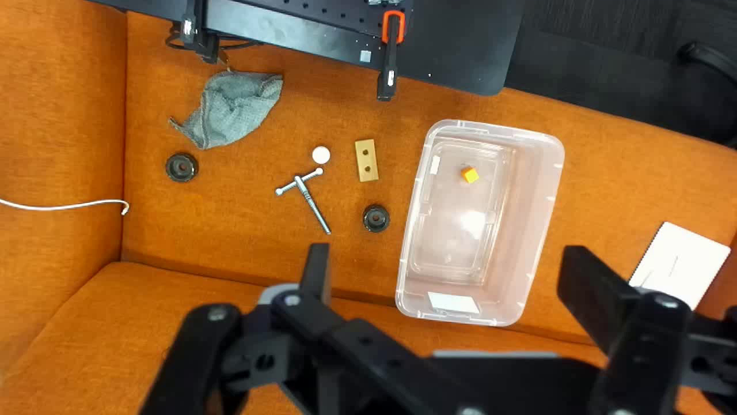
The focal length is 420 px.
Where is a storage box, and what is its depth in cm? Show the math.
Position in the image: (536, 213)
Edges: (458, 323), (498, 125)
Size in the image = sqrt((498 - 458)^2 + (323 - 125)^2) = 202 px
True size: about 42.2 cm
Distance = focal length * true size / size in the image = 420 * 42.2 / 202 = 87.7 cm
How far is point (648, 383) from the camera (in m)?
0.079
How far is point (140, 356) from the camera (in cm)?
72.9
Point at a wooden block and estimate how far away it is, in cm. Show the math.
Position in the image: (366, 161)
Edges: (364, 139), (369, 181)
Size in the image = sqrt((369 - 364)^2 + (181 - 139)^2) = 42 px
True size: about 9.0 cm
Distance = focal length * true size / size in the image = 420 * 9.0 / 42 = 90.0 cm
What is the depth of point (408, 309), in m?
0.904
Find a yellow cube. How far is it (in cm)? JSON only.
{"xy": [470, 174], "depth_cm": 90.2}
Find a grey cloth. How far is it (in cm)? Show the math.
Position in the image: (232, 106)
Edges: (194, 143), (262, 73)
Size in the image = sqrt((262 - 194)^2 + (143 - 73)^2) = 98 px
True size: about 20.2 cm
Distance = focal length * true size / size in the image = 420 * 20.2 / 98 = 86.6 cm
